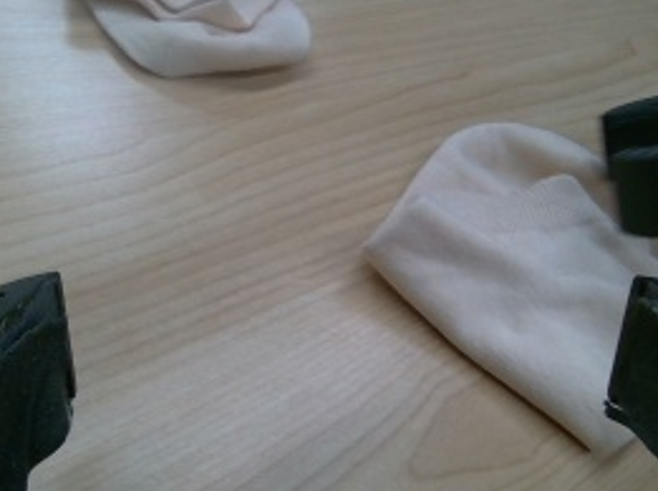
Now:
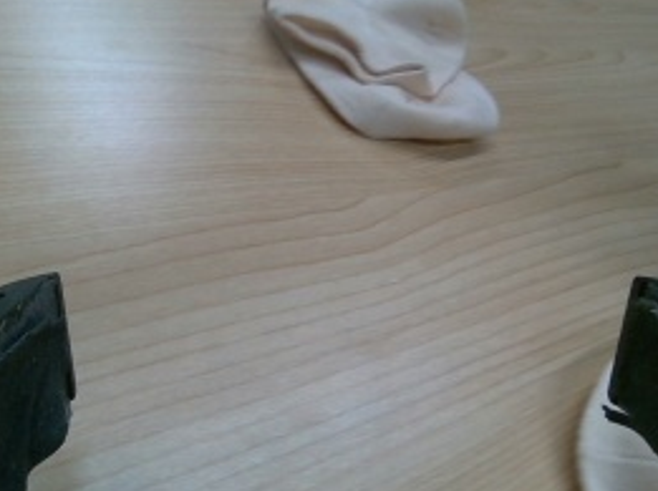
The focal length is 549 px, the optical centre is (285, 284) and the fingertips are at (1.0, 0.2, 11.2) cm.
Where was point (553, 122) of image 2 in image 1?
[394, 40]
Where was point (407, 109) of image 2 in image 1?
[197, 41]
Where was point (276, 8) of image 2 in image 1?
out of view
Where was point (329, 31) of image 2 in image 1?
out of view
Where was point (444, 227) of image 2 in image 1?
[236, 159]
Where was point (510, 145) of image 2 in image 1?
[336, 67]
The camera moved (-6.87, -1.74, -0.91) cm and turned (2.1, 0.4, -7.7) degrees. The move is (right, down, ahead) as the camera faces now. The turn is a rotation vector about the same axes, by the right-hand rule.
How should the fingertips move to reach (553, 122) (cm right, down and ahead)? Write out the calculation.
Match in image 1: (394, 40)
Lens distortion: small
Without the rotation = (394, 40) rotated by (-2.1, -0.4, 7.7) degrees = (418, 80)
Parallax in x = 418 - 553 = -135 px
Pixels from centre = 418 - 285 = 133 px
Depth = (focal length * move right - pixels from centre * move ahead) / parallax = (549 * (-6.87) - 133 * (-0.91)) / (-135) = (-3771.63 - (-121.03)) / (-135) = -3650.6 / (-135) = 27.0 cm
Right of the camera: about 13.3 cm
Down from the camera: about -8.1 cm
From the fingertips = (right, down, depth) - fingertips = (13.3, -8.1, 27.0) - (1.0, 0.2, 11.2) = (12.3, -8.3, 15.8) cm
Would closing now pinch that exact spot? no
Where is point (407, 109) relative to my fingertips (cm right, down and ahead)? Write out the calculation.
Match in image 1: (197, 41)
Lens distortion: small
Without the rotation = (197, 41) rotated by (-2.1, -0.4, 7.7) degrees = (226, 55)
Parallax in x = 226 - 407 = -181 px
Pixels from centre = 226 - 285 = -59 px
Depth = (focal length * move right - pixels from centre * move ahead) / parallax = (549 * (-6.87) - (-59) * (-0.91)) / (-181) = (-3771.63 - 53.69) / (-181) = -3825.32 / (-181) = 21.1 cm
Right of the camera = (x - centre x) * depth / focal length = (407 - 285) * 21.1 / 549 = 4.7 cm
Down from the camera = (y - centre y) * depth / focal length = (109 - 284) * 21.1 / 549 = -6.7 cm
From the fingertips = (right, down, depth) - fingertips = (4.7, -6.7, 21.1) - (1.0, 0.2, 11.2) = (3.7, -6.9, 9.9) cm
Would closing now pinch that exact spot? no
